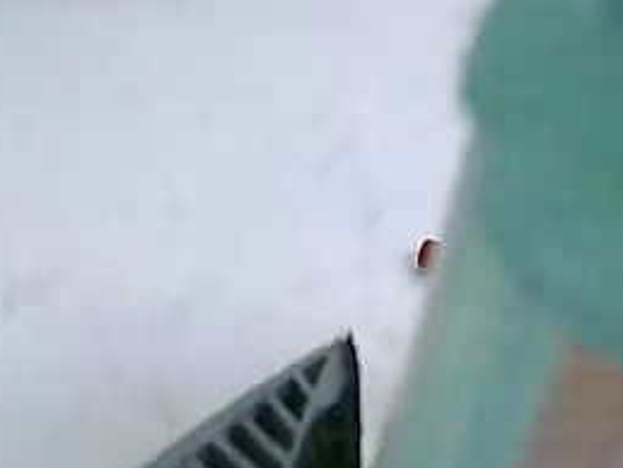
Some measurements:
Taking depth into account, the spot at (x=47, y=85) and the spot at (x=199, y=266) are 12 cm apart.
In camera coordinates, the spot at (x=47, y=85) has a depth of 44 cm.
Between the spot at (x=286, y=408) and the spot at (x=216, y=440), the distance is 1 cm.
